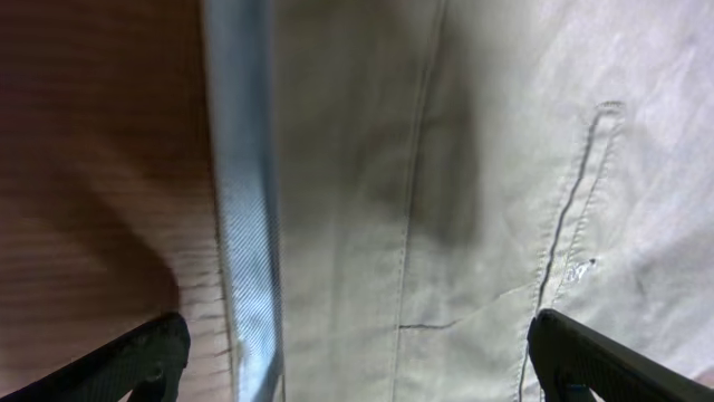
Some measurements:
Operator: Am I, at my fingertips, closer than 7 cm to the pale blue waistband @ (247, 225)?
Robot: Yes.
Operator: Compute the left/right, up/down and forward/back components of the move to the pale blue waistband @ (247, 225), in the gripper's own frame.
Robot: 3.0 cm left; 2.3 cm up; 1.5 cm forward.
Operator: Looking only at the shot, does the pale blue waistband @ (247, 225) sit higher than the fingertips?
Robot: Yes.
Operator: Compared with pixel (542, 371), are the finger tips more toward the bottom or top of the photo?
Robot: Top.
